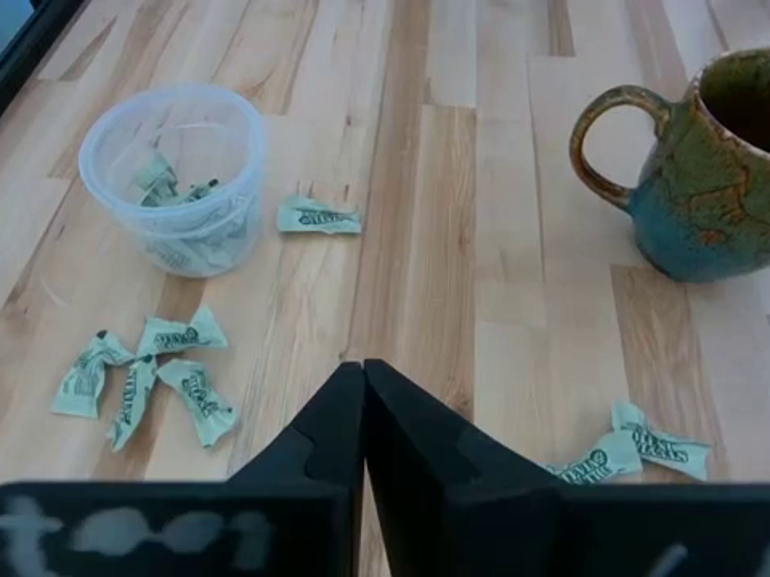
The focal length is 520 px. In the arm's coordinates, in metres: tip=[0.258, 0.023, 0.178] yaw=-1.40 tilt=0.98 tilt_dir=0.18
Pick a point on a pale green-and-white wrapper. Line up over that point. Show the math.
Pale green-and-white wrapper: pixel (671, 451)
Where the gripper would land: (348, 548)
Error right in the image ≈ 0.169 m
Error up in the image ≈ 0.043 m
Image right, in the arm's axes = (cos(yaw), sin(yaw)) = (cos(-1.40), sin(-1.40)) = (0.170, -0.985)
Image up, in the arm's axes = (-sin(yaw), cos(yaw)) = (0.985, 0.170)
Move = error right · image right + error up · image up = 0.169 · (0.170, -0.985) + 0.043 · (0.985, 0.170) = (0.071, -0.159) m
Goal = tip + move = (0.258, 0.023) + (0.071, -0.159) = (0.329, -0.136) m
Distance to move = √(0.071² + (-0.159)²) = 0.174 m
Lined up to begin with (within 0.02 m)? 0.174 ≥ 0.02, so no
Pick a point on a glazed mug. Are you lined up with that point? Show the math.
Glazed mug: pixel (727, 201)
Where the gripper would land: (348, 548)
Error right in the image ≈ 0.193 m
Error up in the image ≈ 0.141 m
Image right, in the arm's axes = (cos(yaw), sin(yaw)) = (cos(-1.40), sin(-1.40)) = (0.170, -0.985)
Image up, in the arm's axes = (-sin(yaw), cos(yaw)) = (0.985, 0.170)
Move = error right · image right + error up · image up = 0.193 · (0.170, -0.985) + 0.141 · (0.985, 0.170) = (0.172, -0.166) m
Goal = tip + move = (0.258, 0.023) + (0.172, -0.166) = (0.430, -0.143) m
Distance to move = √(0.172² + (-0.166)²) = 0.239 m
Lined up (within 0.02 m)? 0.239 ≥ 0.02, so no
